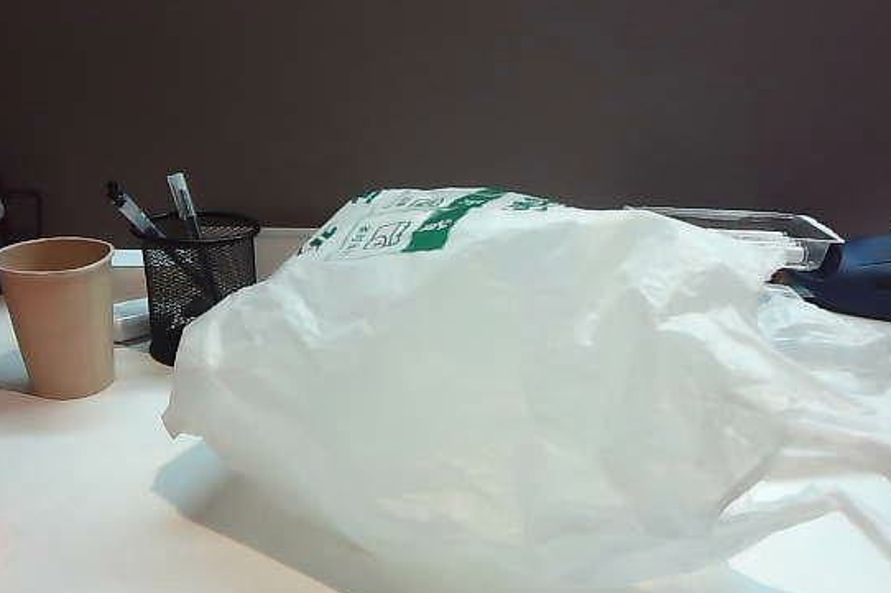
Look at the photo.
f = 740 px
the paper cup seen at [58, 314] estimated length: 110 mm.
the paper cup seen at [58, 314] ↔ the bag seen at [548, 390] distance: 327 mm.
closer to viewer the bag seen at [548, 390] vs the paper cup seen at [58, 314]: The bag.
